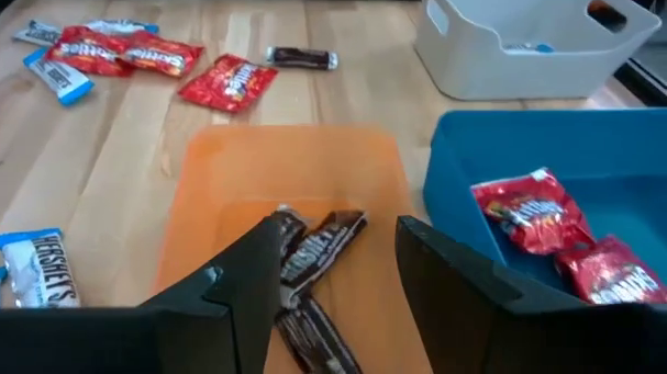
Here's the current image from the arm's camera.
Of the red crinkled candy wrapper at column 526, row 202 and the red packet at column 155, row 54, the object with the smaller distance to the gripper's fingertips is the red crinkled candy wrapper.
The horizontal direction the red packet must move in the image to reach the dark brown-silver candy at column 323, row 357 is right.
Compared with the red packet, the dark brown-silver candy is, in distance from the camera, closer.
